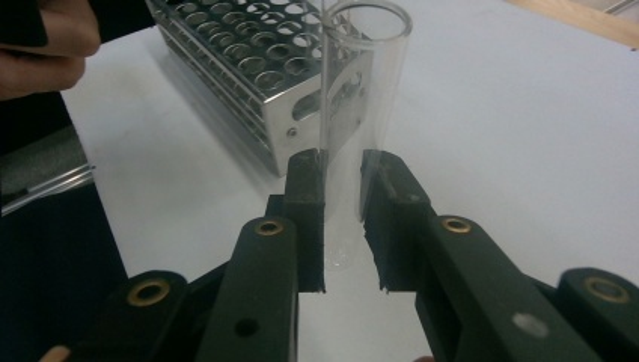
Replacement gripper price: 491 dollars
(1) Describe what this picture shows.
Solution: A dark gripper holds a clear test tube above a white surface, with a metal rack full of round holes behind it and part of a person's hand at the upper left.
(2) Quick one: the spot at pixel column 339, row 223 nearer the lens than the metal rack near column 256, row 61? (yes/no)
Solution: Yes
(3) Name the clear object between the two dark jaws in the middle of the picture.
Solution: A glass test tube
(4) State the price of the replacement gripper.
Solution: The replacement gripper costs 491 dollars.
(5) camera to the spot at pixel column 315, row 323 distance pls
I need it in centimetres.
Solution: 19.0
